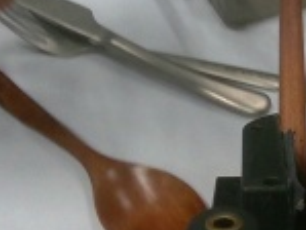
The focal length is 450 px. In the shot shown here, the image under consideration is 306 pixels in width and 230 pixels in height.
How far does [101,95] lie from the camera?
283 mm

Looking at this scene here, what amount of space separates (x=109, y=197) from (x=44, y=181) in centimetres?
4.3

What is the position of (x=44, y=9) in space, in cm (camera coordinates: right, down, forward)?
(-6.9, -7.0, 32.0)

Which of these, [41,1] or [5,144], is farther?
[41,1]

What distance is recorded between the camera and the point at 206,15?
12.80 inches

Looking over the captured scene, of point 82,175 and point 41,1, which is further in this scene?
point 41,1

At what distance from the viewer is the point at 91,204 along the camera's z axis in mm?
233

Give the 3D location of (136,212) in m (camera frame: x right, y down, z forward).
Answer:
(-0.007, 0.046, 0.213)

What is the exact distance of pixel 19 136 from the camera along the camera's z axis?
0.269m

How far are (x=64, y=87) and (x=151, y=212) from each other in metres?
0.113

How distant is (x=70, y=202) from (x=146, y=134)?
0.054 m

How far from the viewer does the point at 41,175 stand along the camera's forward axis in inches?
9.80

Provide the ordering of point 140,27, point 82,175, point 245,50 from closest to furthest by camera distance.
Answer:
point 82,175
point 245,50
point 140,27

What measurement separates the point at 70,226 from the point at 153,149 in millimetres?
58

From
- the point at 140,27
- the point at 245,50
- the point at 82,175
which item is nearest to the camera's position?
the point at 82,175

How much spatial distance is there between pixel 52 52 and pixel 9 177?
94 millimetres

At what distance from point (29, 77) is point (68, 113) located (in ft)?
0.142

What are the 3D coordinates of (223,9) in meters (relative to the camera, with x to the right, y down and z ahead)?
(0.049, -0.073, 0.309)

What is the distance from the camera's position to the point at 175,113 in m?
0.266

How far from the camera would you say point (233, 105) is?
0.258m

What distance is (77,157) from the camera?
9.63 inches

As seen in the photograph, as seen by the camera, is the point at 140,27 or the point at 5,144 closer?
the point at 5,144

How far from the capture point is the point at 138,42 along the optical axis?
313mm
